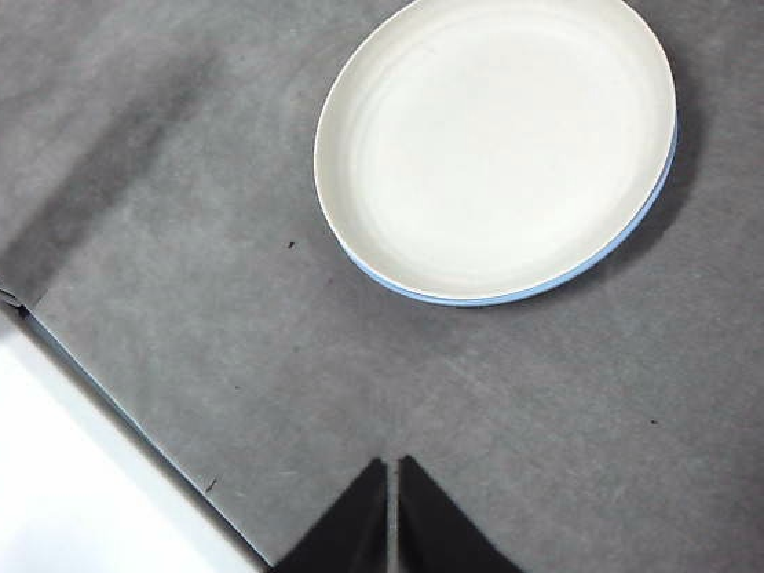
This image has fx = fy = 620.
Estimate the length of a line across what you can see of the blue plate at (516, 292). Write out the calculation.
Real span ≈ 20.4 cm
Edge pixels: (313, 153), (673, 153)
Span in the image = 673 − 313 = 360 px
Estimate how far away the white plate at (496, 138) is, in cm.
35.1
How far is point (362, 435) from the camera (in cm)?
34.4
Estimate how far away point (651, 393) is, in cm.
30.0
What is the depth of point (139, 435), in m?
0.398
